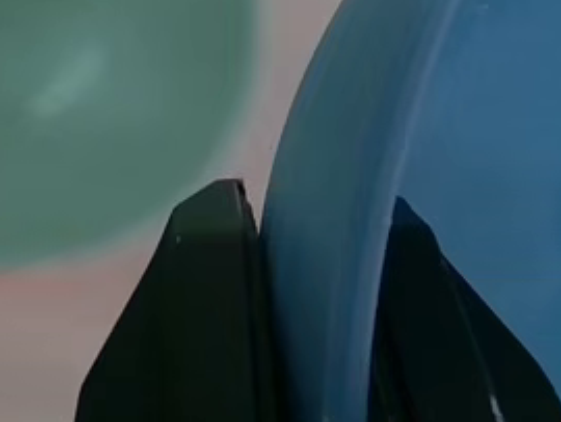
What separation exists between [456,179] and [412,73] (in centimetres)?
5.9

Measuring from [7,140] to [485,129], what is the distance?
0.13 meters

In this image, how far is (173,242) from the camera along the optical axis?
0.07 m

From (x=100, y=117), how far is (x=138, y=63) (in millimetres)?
19

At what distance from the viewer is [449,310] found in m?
0.07

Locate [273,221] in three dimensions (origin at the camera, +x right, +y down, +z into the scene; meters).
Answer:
(-0.001, 0.001, 0.080)

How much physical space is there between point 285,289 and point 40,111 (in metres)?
0.15

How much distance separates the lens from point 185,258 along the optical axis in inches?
2.87

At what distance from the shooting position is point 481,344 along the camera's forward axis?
68 millimetres

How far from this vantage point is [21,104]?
0.20 m

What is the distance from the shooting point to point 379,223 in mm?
64

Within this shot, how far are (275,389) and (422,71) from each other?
0.03 meters

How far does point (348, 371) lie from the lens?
64 mm

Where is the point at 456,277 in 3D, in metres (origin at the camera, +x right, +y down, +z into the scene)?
(0.015, 0.005, 0.073)

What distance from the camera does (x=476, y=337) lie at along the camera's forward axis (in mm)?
68

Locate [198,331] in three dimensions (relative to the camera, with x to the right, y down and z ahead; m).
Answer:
(-0.007, 0.009, 0.066)

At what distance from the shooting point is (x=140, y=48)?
0.22 metres
